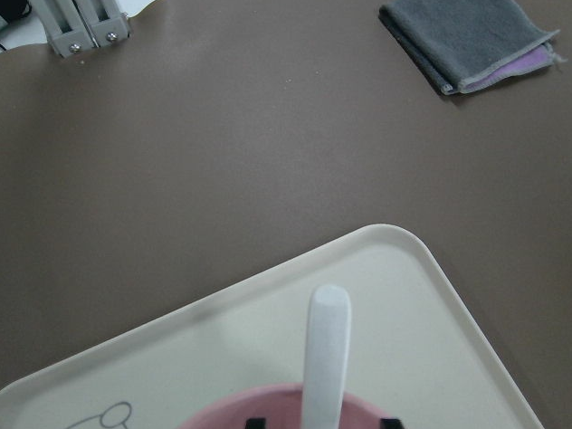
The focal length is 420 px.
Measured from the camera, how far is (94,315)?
282 millimetres

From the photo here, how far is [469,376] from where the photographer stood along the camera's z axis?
0.265 m

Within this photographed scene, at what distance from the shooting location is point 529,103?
0.362 metres

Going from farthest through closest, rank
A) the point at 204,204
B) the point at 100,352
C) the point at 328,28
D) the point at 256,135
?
the point at 328,28 → the point at 256,135 → the point at 204,204 → the point at 100,352

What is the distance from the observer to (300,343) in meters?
0.274

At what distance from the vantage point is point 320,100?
1.187ft

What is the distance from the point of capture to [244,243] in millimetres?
305

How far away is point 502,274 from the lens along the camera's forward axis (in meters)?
0.295

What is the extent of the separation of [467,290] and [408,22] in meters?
0.249

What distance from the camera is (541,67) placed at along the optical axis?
1.243 feet

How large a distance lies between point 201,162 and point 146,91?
90 mm

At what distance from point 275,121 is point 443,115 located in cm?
14.4

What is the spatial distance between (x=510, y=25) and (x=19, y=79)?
45.1cm

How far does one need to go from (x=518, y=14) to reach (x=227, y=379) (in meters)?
0.415

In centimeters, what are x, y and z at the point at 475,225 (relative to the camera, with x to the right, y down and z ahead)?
(14.1, 0.8, 31.2)

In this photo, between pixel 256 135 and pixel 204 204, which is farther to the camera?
pixel 256 135

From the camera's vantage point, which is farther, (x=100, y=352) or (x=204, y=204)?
(x=204, y=204)

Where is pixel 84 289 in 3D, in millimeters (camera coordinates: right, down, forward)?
(-139, 52, 290)

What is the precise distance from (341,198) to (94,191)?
190 millimetres

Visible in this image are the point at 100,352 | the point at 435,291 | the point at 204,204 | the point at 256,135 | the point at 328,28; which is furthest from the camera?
the point at 328,28

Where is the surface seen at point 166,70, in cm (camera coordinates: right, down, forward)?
(-10.8, -13.0, 37.6)

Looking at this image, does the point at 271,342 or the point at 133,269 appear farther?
the point at 133,269

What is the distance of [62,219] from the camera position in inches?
12.31
